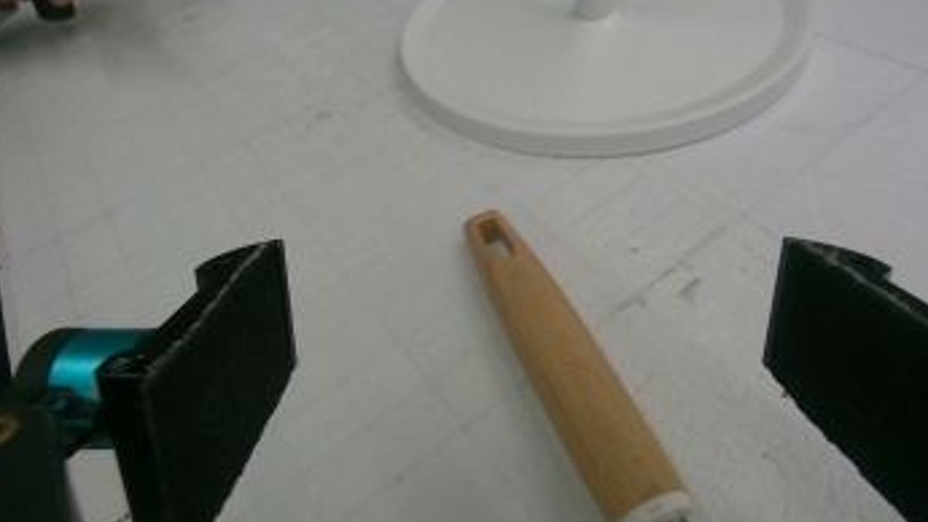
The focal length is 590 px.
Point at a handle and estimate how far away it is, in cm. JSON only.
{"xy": [603, 431], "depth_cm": 14.8}
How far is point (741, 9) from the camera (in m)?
0.28
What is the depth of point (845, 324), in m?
0.08
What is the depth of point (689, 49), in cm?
26.6
